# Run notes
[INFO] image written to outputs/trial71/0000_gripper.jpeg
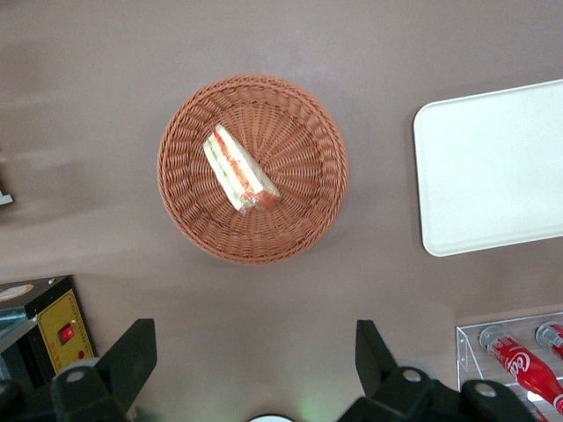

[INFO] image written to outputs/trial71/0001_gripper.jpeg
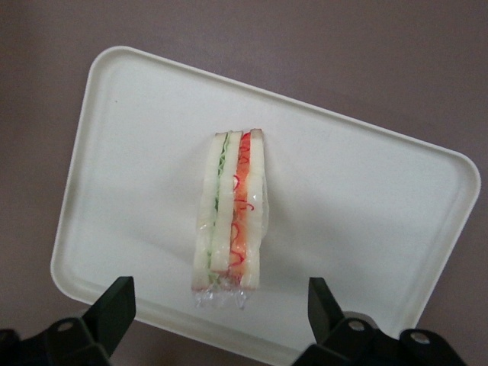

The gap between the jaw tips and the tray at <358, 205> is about 17.5 cm.
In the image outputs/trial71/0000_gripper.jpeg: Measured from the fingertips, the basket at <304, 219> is 41.6 cm away.
